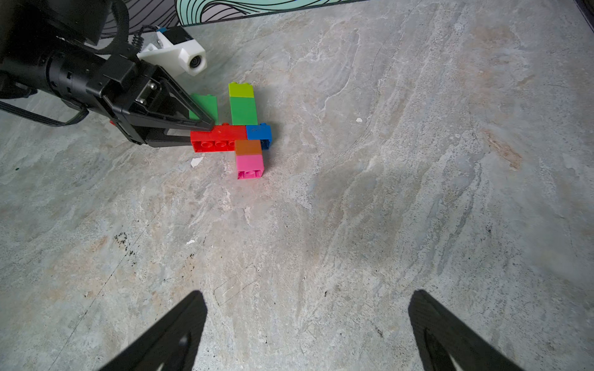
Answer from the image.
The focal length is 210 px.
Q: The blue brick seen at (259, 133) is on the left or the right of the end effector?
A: Left
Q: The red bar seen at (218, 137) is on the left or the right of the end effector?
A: Left
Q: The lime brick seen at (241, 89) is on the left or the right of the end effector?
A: Left
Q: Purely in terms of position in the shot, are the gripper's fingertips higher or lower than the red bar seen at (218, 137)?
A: Lower
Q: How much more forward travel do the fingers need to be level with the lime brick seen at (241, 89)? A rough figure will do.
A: Approximately 24 cm
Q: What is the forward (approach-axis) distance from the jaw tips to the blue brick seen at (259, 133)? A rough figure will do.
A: Approximately 20 cm
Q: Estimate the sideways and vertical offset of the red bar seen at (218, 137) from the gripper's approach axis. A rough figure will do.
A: 10 cm to the left, then 2 cm up
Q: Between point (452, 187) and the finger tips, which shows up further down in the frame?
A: The finger tips
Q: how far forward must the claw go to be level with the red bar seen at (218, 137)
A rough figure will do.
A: Approximately 19 cm
